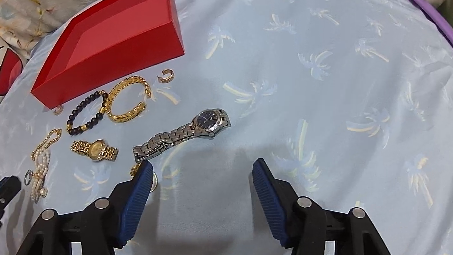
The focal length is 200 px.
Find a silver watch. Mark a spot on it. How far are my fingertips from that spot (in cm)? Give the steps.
Where the fingertips would meet: pixel (205, 169), depth ≈ 12.9 cm
Silver watch: pixel (210, 121), depth ≈ 16.1 cm
Forward = object depth − fingertip depth = 16.1 − 12.9 = 3.2 cm
Right of the fingertips ≈ 0.4 cm
Down from the fingertips ≈ -3.1 cm
Distance = √(forward² + right² + down²) = √(3.2² + 0.4² + (-3.1)²) = 4.5 cm
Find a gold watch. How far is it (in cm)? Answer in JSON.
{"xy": [98, 150], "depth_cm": 17.3}
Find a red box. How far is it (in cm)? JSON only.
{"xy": [147, 22], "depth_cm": 30.5}
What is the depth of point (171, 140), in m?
0.164
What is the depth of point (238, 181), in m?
0.134
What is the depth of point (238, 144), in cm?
15.1
